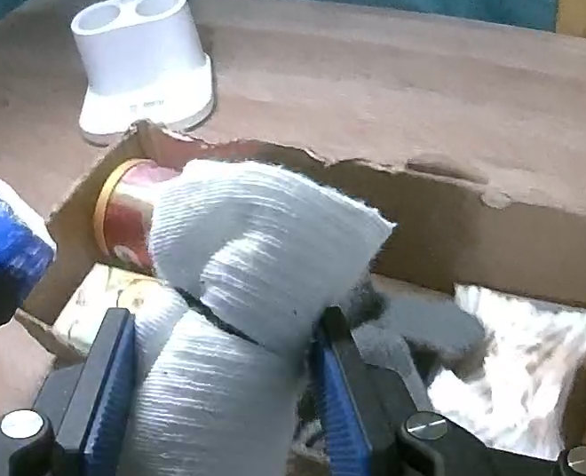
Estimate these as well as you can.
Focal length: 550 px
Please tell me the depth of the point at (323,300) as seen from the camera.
Roughly 11.9cm.
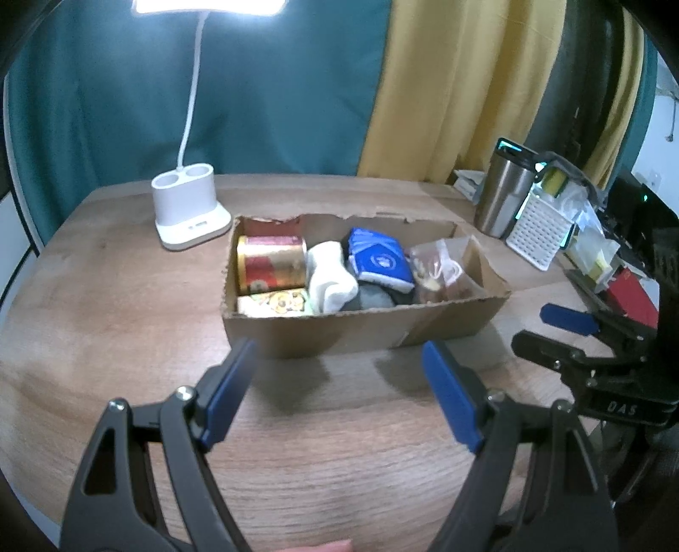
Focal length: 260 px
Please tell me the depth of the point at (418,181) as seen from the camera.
Roughly 56.2cm.
